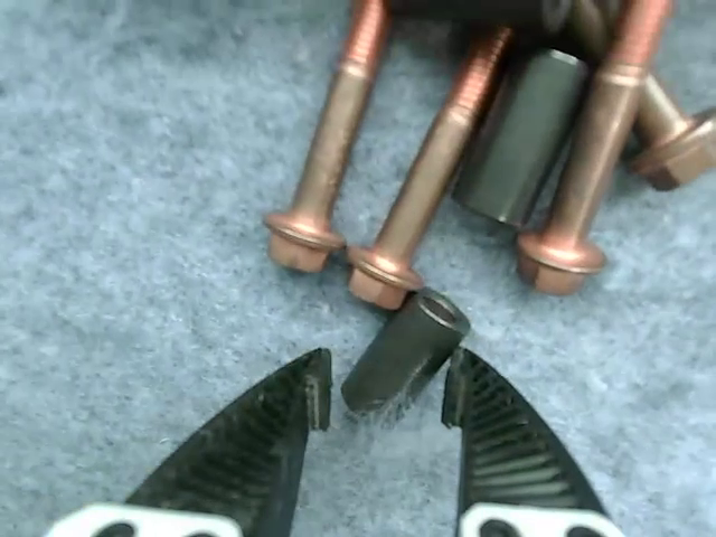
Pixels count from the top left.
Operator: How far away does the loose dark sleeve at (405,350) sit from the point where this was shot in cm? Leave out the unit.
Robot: 11.3
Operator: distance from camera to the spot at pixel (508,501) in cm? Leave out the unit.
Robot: 7.9
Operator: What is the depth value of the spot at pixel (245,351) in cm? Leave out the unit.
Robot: 14.1
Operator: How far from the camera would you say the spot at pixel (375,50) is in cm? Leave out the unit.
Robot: 10.8
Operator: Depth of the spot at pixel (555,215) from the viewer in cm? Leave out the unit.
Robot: 10.7
